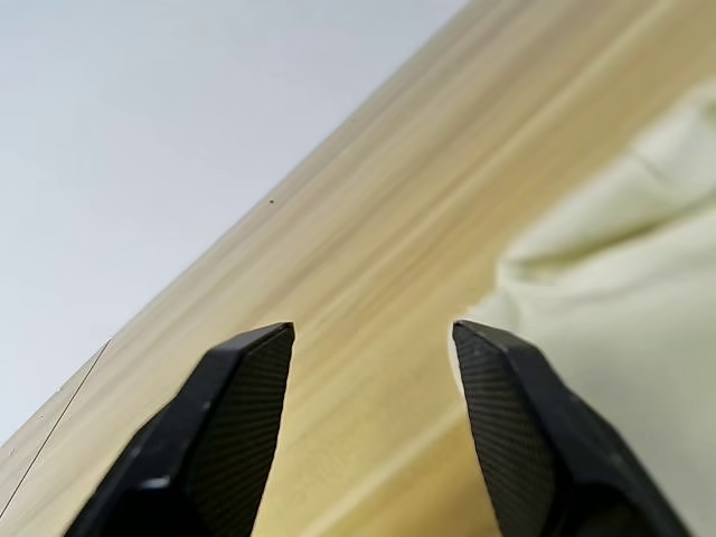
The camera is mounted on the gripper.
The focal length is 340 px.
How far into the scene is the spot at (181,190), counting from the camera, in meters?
0.504
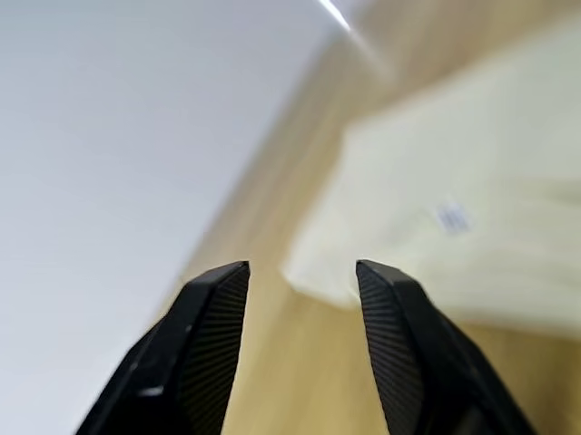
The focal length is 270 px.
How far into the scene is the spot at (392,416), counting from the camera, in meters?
0.068
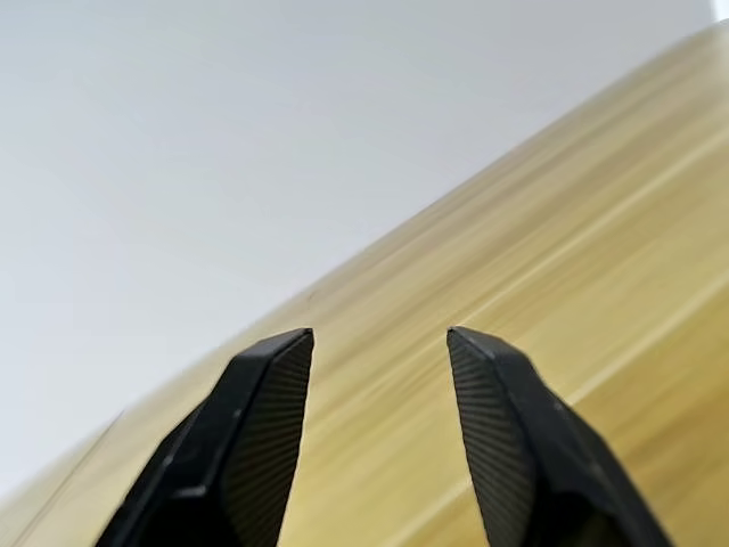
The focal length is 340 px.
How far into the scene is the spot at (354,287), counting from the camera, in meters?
0.493
